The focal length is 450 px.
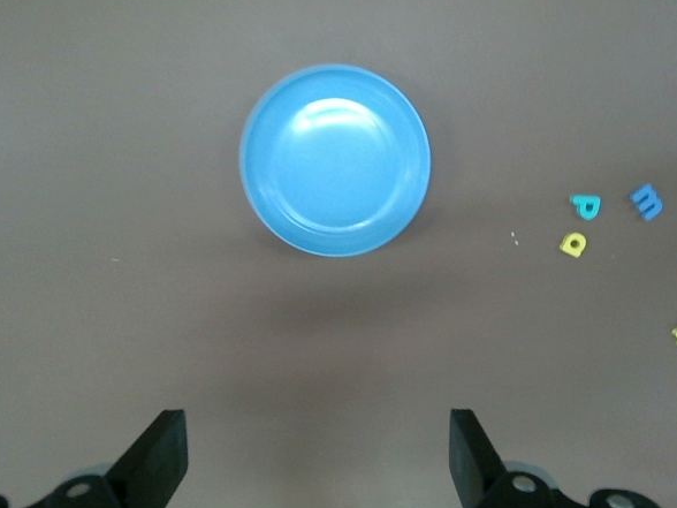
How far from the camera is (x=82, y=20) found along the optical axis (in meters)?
0.454

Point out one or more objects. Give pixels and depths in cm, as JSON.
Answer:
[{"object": "blue plate", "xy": [334, 158], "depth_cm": 48.2}]

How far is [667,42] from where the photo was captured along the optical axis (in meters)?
0.454

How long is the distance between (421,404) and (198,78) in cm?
46.5

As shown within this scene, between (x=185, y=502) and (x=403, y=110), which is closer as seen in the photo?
(x=403, y=110)

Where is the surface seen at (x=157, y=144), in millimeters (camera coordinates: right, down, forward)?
(-197, -119, 486)

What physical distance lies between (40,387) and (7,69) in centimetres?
37.4

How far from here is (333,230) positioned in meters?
0.499

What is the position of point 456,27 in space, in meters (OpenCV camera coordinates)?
(0.122, -0.234, 0.453)

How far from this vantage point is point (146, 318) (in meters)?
0.540

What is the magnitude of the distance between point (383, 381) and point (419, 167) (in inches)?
10.60

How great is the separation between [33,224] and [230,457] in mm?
374

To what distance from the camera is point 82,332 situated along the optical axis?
0.545 m

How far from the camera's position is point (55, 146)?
487 mm

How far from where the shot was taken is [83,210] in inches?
19.91

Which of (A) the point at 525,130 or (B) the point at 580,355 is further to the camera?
(B) the point at 580,355

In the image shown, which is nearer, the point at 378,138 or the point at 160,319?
the point at 378,138

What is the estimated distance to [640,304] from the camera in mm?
531
